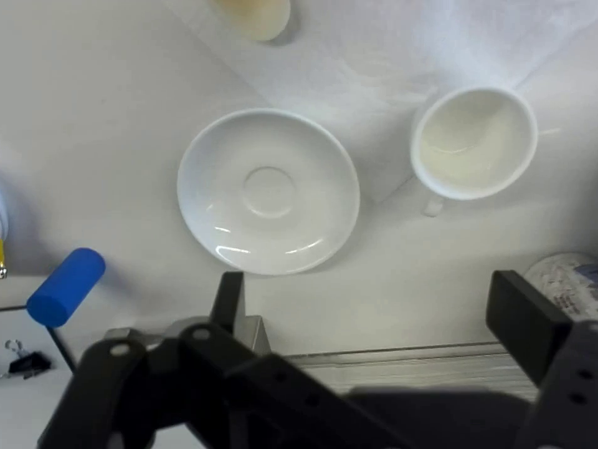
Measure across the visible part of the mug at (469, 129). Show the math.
Actual span ≈ 6.9 cm
Edges: (462, 92), (484, 197)
Span in pixels = √((484 - 462)² + (197 - 92)²) = 107 px
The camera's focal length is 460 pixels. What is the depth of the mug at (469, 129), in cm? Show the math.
Depth = focal length · actual span / span in pixels = 460 · 6.9 / 107 = 29.7 cm
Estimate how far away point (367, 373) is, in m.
0.40
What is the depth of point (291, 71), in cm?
27.8
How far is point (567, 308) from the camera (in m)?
0.27
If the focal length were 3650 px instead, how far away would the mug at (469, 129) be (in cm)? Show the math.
Depth = focal length · actual span / span in pixels = 3650 · 6.9 / 107 = 235.4 cm
